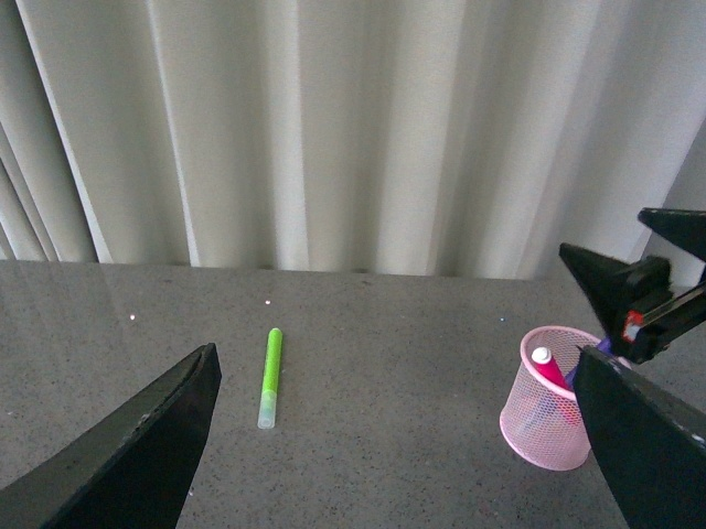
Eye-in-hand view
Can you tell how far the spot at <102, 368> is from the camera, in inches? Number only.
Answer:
18.6
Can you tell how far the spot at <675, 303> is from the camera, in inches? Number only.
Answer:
10.7
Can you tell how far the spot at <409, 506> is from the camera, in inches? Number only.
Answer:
14.1
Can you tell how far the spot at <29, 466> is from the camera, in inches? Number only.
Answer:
14.7
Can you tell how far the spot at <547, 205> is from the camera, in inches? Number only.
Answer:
23.8
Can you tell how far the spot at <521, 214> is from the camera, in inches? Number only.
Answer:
23.6
